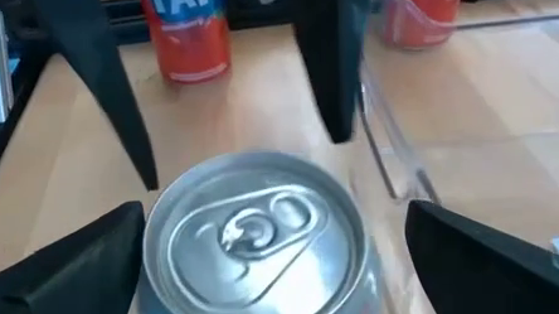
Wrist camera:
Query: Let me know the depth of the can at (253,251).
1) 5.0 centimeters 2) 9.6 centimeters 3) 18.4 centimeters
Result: 2
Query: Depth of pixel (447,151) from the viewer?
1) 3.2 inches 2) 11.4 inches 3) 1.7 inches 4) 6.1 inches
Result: 2
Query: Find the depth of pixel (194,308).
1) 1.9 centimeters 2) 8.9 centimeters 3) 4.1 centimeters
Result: 2
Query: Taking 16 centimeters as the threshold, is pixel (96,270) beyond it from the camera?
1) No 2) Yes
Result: 1
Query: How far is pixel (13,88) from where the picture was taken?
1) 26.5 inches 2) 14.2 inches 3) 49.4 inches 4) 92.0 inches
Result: 2
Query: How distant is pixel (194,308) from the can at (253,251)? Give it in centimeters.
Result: 1.8 centimeters
